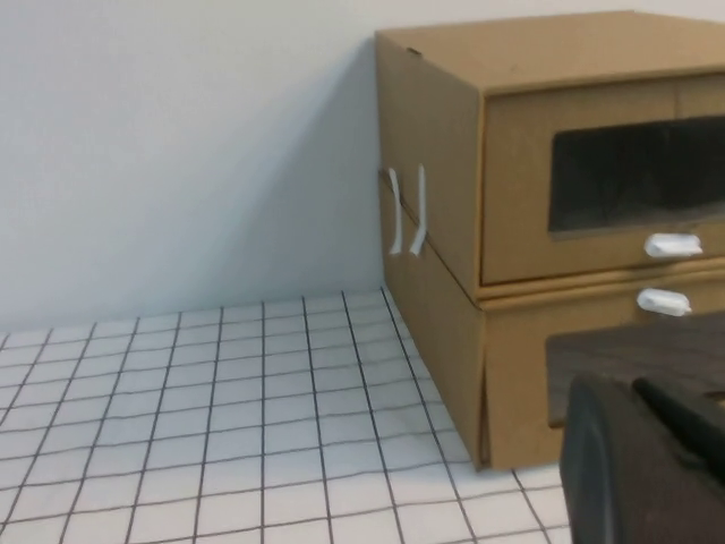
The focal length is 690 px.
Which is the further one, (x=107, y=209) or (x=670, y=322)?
(x=107, y=209)

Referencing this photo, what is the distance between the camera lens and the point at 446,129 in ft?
1.621

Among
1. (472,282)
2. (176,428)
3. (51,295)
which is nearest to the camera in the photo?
(472,282)

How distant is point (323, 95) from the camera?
729 mm

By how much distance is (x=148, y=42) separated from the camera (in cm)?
68.4

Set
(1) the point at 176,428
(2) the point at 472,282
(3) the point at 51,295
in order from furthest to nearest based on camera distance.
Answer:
(3) the point at 51,295, (1) the point at 176,428, (2) the point at 472,282

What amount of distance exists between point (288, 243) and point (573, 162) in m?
0.407

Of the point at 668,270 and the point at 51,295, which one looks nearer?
the point at 668,270

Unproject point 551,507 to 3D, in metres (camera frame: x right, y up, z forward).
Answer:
(0.130, -0.159, 0.483)

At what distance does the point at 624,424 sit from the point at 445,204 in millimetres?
430

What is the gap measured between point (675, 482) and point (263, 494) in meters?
0.464

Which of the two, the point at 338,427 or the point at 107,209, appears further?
the point at 107,209

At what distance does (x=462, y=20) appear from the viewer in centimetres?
72.6

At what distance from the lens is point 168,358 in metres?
0.697

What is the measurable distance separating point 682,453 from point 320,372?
57.4 centimetres

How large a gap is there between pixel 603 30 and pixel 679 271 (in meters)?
0.245

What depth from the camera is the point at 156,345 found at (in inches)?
28.42

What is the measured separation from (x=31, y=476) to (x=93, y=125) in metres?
0.350

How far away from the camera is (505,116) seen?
426mm

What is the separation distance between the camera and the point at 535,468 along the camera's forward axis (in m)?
0.518

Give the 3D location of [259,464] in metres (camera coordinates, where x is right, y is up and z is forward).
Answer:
(-0.082, -0.145, 0.543)

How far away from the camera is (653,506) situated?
7.9 cm

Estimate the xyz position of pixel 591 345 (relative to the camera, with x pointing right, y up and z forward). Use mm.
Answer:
(162, -47, 492)
